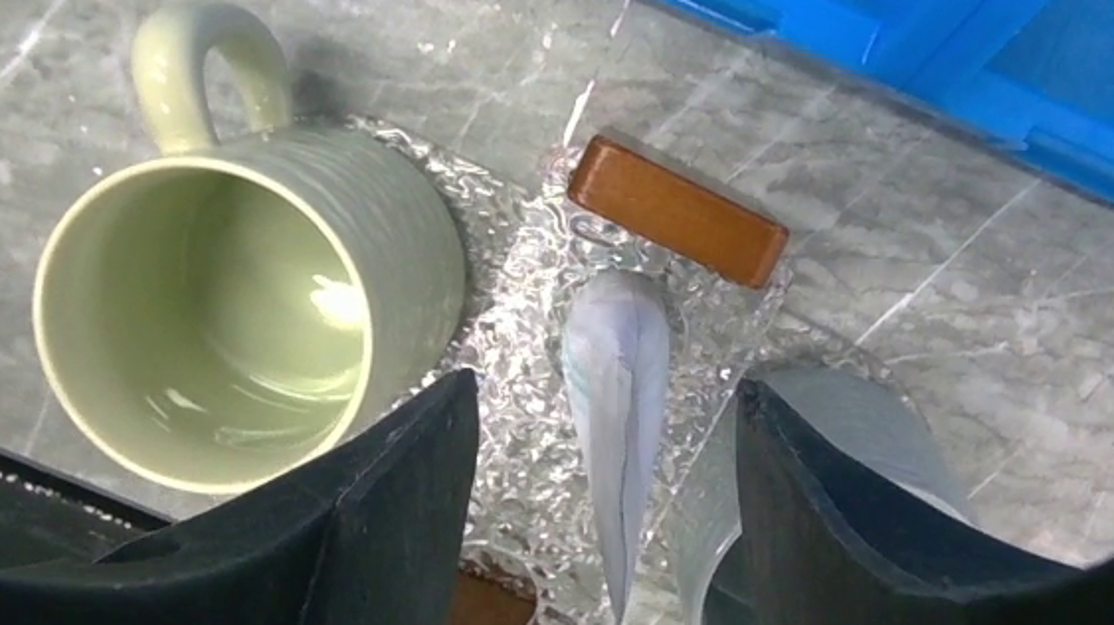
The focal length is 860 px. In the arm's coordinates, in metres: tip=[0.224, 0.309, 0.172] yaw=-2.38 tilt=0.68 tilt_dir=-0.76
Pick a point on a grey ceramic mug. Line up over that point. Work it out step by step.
Grey ceramic mug: at (849, 408)
Spot straight below the gripper: (630, 289)
Offset right in the picture ≈ 0.070 m
Offset up in the picture ≈ -0.048 m
Picture right, in the arm's axes = (cos(yaw), sin(yaw)) = (cos(-2.38), sin(-2.38)) = (-0.724, -0.690)
Picture up, in the arm's axes = (-sin(yaw), cos(yaw)) = (0.690, -0.724)
Move = offset right × picture right + offset up × picture up = 0.070 × (-0.724, -0.690) + (-0.048) × (0.690, -0.724) = (-0.084, -0.014) m
Goal = tip + move = (0.224, 0.309) + (-0.084, -0.014) = (0.140, 0.295) m
Distance to move = √((-0.084)² + (-0.014)²) = 0.085 m
Lined up already (within 0.02 m)? 0.085 ≥ 0.02, so no
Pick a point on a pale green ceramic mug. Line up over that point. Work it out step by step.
Pale green ceramic mug: at (250, 295)
Spot straight below the gripper: (630, 289)
Offset right in the picture ≈ -0.142 m
Offset up in the picture ≈ -0.015 m
Picture right, in the arm's axes = (cos(yaw), sin(yaw)) = (cos(-2.38), sin(-2.38)) = (-0.724, -0.690)
Picture up, in the arm's axes = (-sin(yaw), cos(yaw)) = (0.690, -0.724)
Move = offset right × picture right + offset up × picture up = -0.142 × (-0.724, -0.690) + (-0.015) × (0.690, -0.724) = (0.092, 0.109) m
Goal = tip + move = (0.224, 0.309) + (0.092, 0.109) = (0.316, 0.418) m
Distance to move = √(0.092² + 0.109²) = 0.143 m
Lined up already (within 0.02 m)? 0.143 ≥ 0.02, so no
